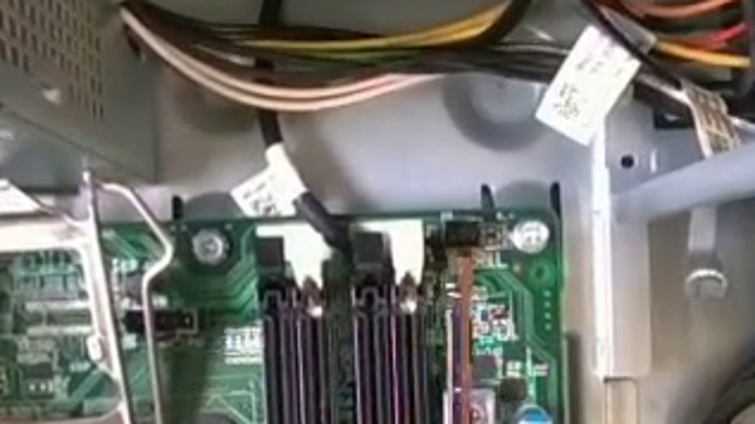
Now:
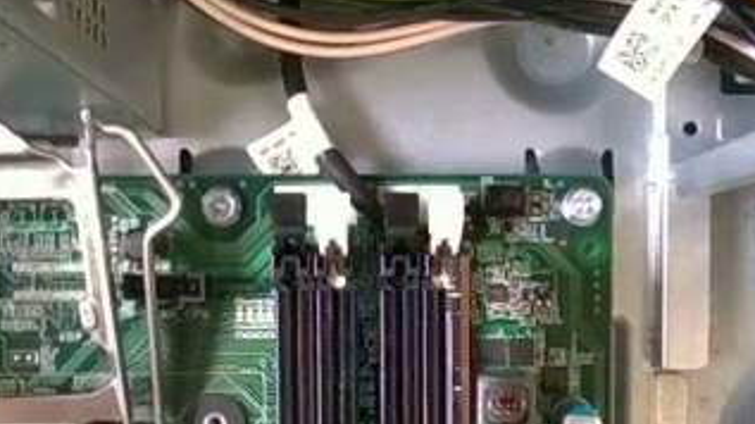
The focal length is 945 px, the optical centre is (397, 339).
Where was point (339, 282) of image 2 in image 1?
[316, 311]
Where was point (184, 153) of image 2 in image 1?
[176, 199]
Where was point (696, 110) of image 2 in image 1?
[632, 145]
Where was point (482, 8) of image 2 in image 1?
[435, 62]
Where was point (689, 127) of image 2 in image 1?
[626, 160]
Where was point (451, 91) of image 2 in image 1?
[413, 134]
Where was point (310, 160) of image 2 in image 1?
[288, 203]
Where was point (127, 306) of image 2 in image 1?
[129, 338]
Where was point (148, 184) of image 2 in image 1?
[144, 230]
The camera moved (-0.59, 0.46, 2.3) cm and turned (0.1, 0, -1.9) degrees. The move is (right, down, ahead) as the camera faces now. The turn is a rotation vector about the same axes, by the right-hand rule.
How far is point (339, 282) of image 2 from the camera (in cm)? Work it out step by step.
Match in image 1: (316, 311)
Lens distortion: small
Corrected for the turn = (316, 311) rotated by (-0.1, 0, 1.9) degrees = (317, 310)
Parallax in y = 310 - 282 = 28 px
Pixels from centre = 310 - 339 = -29 px
Depth = (focal length * move down - pixels from centre * move ahead) / parallax = (945 * 0.46 - (-29) * 2.3) / 28 = (434.7 - (-66.7)) / 28 = 501.4 / 28 = 17.9 cm
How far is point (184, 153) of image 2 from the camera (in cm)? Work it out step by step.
Match in image 1: (176, 199)
Lens distortion: small
Corrected for the turn = (176, 199) rotated by (-0.1, 0, 1.9) degrees = (181, 193)
Parallax in y = 193 - 153 = 40 px
Pixels from centre = 193 - 339 = -146 px
Depth = (focal length * move down - pixels from centre * move ahead) / parallax = (945 * 0.46 - (-146) * 2.3) / 40 = (434.7 - (-335.8)) / 40 = 770.5 / 40 = 19.3 cm
